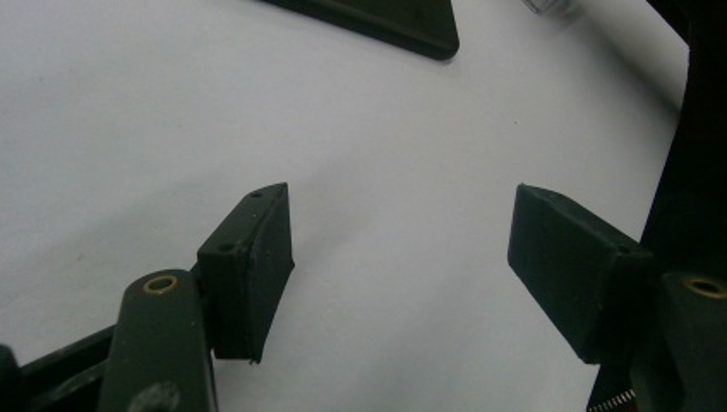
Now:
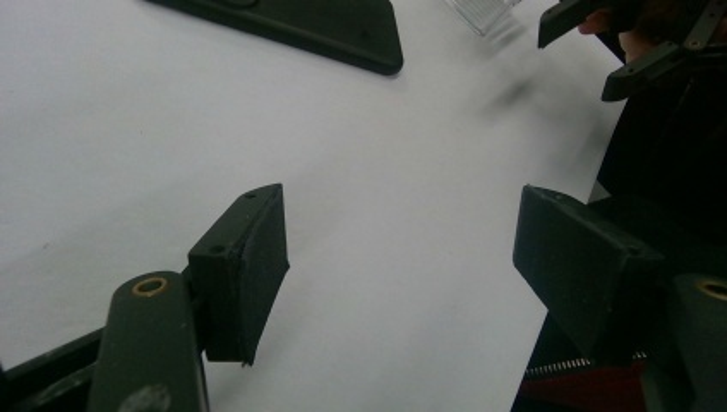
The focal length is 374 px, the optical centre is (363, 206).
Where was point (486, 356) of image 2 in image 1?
[542, 372]
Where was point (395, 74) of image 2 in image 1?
[449, 59]
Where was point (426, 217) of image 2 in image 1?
[481, 219]
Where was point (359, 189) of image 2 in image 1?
[412, 189]
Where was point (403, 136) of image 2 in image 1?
[457, 129]
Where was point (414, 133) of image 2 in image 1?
[468, 125]
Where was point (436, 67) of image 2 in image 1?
[490, 50]
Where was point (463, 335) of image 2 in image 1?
[519, 350]
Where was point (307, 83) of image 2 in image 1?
[357, 69]
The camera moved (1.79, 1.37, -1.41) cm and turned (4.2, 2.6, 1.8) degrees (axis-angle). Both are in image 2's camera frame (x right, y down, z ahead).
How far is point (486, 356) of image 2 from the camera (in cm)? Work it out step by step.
Match in image 1: (542, 372)
Lens distortion: small
Corrected for the turn = (542, 372) rotated by (-4.2, -2.6, -1.8) degrees = (533, 396)
Disparity in x = 533 - 486 = 47 px
Pixels from centre = 533 - 363 = 170 px
Depth = (focal length * move right - pixels from centre * move ahead) / disparity = (374 * 1.79 - 170 * (-1.41)) / 47 = (669.46 - (-239.7)) / 47 = 909.16 / 47 = 19.3 cm
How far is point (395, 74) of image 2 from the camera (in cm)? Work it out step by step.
Match in image 1: (449, 59)
Lens distortion: small
Corrected for the turn = (449, 59) rotated by (-4.2, -2.6, -1.8) degrees = (425, 89)
Disparity in x = 425 - 395 = 30 px
Pixels from centre = 425 - 363 = 62 px
Depth = (focal length * move right - pixels from centre * move ahead) / disparity = (374 * 1.79 - 62 * (-1.41)) / 30 = (669.46 - (-87.42)) / 30 = 756.88 / 30 = 25.2 cm
